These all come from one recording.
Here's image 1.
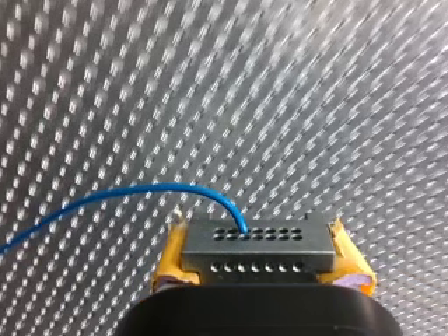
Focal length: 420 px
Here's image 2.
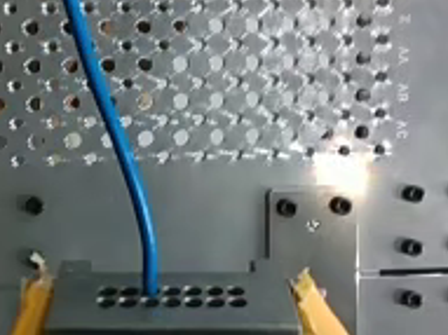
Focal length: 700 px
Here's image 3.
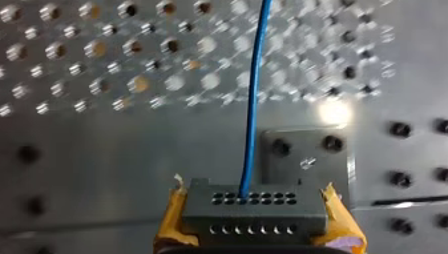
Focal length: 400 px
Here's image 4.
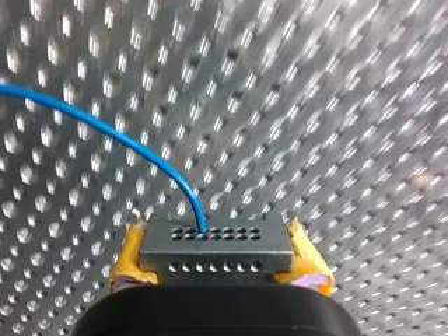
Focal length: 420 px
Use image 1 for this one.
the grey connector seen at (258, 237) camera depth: 12.0 cm
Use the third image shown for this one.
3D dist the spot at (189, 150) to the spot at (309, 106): 7.3 cm
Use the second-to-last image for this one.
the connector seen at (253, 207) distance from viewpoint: 11.5 cm
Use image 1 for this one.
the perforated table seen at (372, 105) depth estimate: 35.4 cm
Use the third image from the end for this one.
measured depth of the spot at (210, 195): 39.2 cm
